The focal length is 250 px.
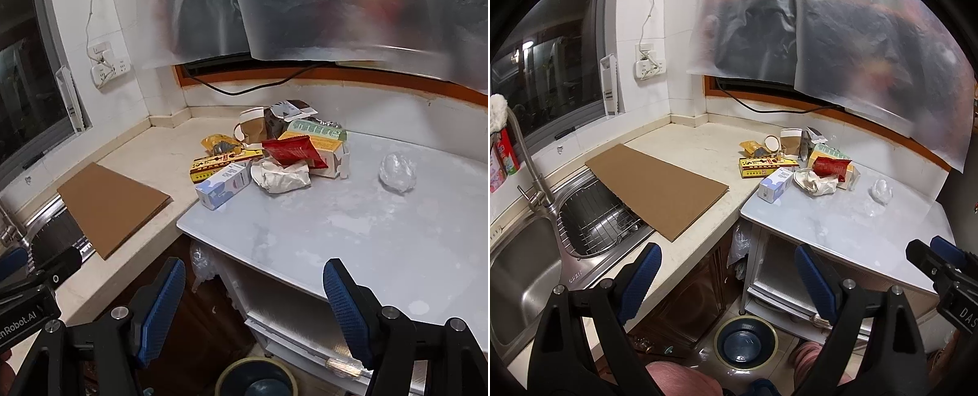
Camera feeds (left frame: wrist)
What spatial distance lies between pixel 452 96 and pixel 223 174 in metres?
0.45

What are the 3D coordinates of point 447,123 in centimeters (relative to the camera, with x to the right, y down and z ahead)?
(39.4, -14.8, 35.4)

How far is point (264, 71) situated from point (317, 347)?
2.114 ft

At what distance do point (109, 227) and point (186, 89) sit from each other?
55.9cm

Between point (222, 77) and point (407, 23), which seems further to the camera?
point (222, 77)

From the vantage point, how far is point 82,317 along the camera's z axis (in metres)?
0.29

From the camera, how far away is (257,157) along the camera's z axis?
1.469 feet

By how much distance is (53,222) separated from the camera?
1.827 feet

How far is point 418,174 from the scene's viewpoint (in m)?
0.35

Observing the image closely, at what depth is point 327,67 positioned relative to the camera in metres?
0.46

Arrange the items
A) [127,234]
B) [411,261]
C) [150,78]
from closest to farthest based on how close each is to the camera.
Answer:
[411,261] → [127,234] → [150,78]

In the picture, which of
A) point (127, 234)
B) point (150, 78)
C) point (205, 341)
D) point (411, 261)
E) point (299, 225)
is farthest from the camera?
point (150, 78)

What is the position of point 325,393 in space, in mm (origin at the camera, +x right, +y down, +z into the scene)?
(284, 698, 661)

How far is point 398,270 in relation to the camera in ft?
0.79

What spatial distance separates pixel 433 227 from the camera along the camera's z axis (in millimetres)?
268

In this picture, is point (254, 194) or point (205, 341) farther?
point (205, 341)

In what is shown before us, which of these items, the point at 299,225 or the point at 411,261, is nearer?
the point at 411,261

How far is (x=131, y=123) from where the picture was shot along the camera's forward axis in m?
0.84

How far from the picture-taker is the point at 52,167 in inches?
25.29

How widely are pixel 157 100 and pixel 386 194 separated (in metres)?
0.78

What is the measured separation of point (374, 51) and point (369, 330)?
444 millimetres

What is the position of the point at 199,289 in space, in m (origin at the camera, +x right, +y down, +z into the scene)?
(-0.099, 0.203, 0.524)

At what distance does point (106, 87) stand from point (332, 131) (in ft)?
2.47
